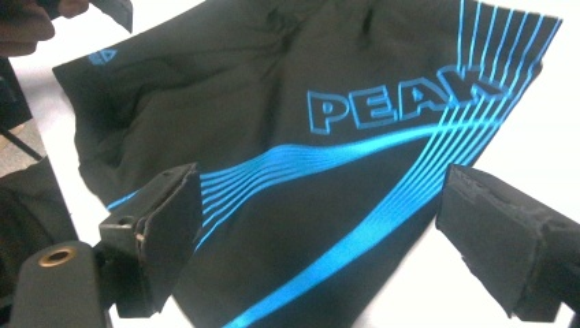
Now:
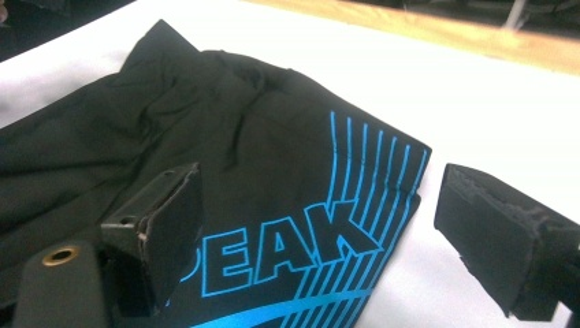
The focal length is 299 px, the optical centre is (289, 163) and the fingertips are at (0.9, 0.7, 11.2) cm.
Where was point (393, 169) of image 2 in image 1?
[521, 41]
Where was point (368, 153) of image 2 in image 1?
[495, 31]
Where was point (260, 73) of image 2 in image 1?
out of view
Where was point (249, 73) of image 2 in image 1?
out of view
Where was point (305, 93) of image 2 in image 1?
out of view
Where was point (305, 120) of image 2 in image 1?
[433, 8]
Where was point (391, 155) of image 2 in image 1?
[521, 29]
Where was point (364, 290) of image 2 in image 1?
[497, 120]
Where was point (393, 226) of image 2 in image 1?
[518, 84]
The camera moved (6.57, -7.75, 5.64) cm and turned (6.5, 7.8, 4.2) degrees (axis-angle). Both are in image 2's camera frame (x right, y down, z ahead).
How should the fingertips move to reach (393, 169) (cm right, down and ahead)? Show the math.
In image 1: (521, 41)
Lens distortion: small
With the camera's turn undone = (521, 41) rotated by (-6.5, -7.8, -4.2) degrees = (448, 74)
Parallax in y = 74 - 169 = -95 px
Pixels from centre = 74 - 163 = -89 px
Depth = (focal length * move down - pixels from centre * move ahead) / parallax = (299 * (-7.75) - (-89) * 5.64) / (-95) = (-2317.25 - (-501.96)) / (-95) = -1815.29 / (-95) = 19.1 cm
Right of the camera = (x - centre x) * depth / focal length = (393 - 289) * 19.1 / 299 = 6.6 cm
Down from the camera = (y - centre y) * depth / focal length = (169 - 163) * 19.1 / 299 = 0.4 cm
From the fingertips = (right, down, depth) - fingertips = (6.6, 0.4, 19.1) - (0.9, 0.7, 11.2) = (5.7, -0.3, 7.9) cm
If I closed now, would that point be between the fingertips? no
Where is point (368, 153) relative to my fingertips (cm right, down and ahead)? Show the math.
In image 1: (495, 31)
Lens distortion: small
With the camera's turn undone = (495, 31) rotated by (-6.5, -7.8, -4.2) degrees = (425, 66)
Parallax in y = 66 - 153 = -87 px
Pixels from centre = 66 - 163 = -97 px
Depth = (focal length * move down - pixels from centre * move ahead) / parallax = (299 * (-7.75) - (-97) * 5.64) / (-87) = (-2317.25 - (-547.08)) / (-87) = -1770.17 / (-87) = 20.3 cm
Right of the camera = (x - centre x) * depth / focal length = (368 - 289) * 20.3 / 299 = 5.4 cm
Down from the camera = (y - centre y) * depth / focal length = (153 - 163) * 20.3 / 299 = -0.7 cm
From the fingertips = (right, down, depth) - fingertips = (5.4, -0.7, 20.3) - (0.9, 0.7, 11.2) = (4.5, -1.4, 9.1) cm
If I closed now, would that point be between the fingertips? no
